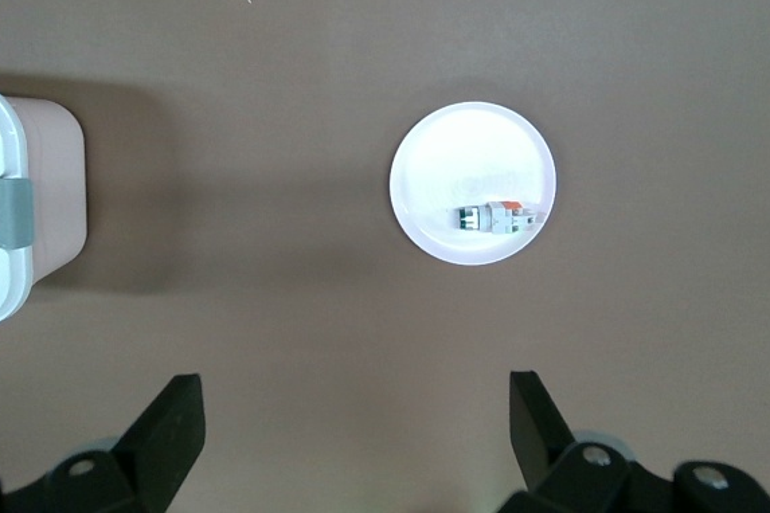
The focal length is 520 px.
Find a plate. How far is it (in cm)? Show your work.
Position in the image: (473, 153)
Endpoints: (390, 183), (555, 183)
Apparent size = 555 - 390 = 165 px
Physical size ≈ 18.4 cm
Distance = focal length · physical size / apparent size = 520 · 18.4 / 165 = 58.0 cm
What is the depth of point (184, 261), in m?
0.626
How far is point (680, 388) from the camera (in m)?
0.625
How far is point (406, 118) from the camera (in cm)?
58.5
